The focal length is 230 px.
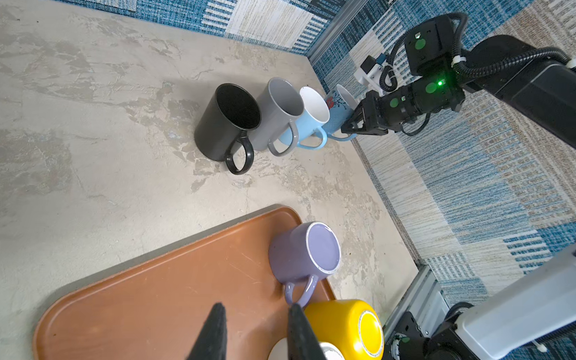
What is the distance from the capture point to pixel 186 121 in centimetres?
39.7

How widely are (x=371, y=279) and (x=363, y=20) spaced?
0.679 metres

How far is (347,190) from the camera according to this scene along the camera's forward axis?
0.624 metres

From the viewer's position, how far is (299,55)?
30.41 inches

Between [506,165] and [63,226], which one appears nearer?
[63,226]

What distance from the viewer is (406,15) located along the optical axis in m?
0.653

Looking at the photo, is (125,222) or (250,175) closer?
(125,222)

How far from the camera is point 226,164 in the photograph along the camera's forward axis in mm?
414

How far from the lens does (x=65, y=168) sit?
0.852ft

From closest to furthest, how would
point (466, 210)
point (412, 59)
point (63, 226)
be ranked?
1. point (63, 226)
2. point (412, 59)
3. point (466, 210)

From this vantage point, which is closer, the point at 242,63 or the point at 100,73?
the point at 100,73

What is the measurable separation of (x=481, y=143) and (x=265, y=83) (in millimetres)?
533

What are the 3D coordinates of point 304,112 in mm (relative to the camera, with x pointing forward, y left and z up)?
(454, -28, 120)

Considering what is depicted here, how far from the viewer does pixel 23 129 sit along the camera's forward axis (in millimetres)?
248

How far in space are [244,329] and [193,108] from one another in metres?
0.355

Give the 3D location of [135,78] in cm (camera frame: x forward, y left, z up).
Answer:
(36.9, 25.7, 15.9)

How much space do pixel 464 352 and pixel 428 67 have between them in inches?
16.55

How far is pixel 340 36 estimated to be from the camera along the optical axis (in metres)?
0.781

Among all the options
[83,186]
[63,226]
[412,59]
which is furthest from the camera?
[412,59]

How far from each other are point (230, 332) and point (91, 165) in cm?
27.6

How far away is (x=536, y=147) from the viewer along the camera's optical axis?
544 millimetres

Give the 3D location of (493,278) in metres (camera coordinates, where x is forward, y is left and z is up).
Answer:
(0.638, -0.511, -0.231)

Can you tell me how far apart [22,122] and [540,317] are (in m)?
0.685
